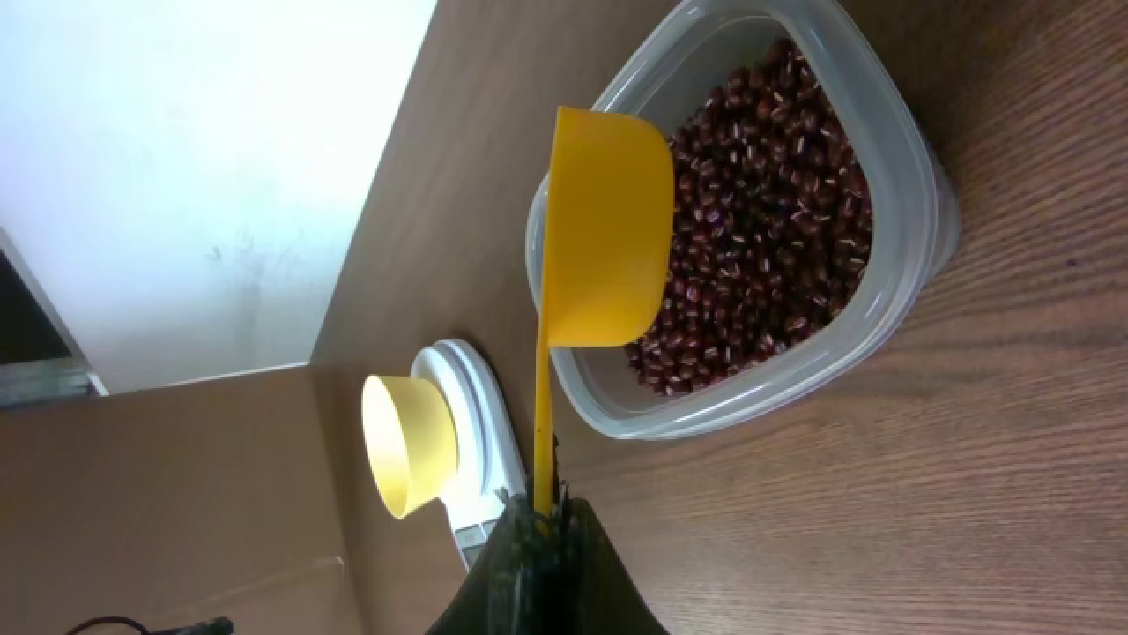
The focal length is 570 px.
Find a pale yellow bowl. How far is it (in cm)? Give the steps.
Position in the image: (409, 425)
Endpoints: (398, 378), (423, 502)
Size in the image = sqrt((423 - 398)^2 + (502 - 378)^2) = 126 px
Physical size ≈ 9.9 cm
Distance from the camera = focal length * physical size / size in the image = 570 * 9.9 / 126 = 44.8 cm
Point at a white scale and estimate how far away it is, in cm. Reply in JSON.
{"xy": [452, 367], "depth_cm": 46.3}
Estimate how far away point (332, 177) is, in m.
0.677
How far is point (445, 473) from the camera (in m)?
0.451
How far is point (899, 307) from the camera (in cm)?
13.4
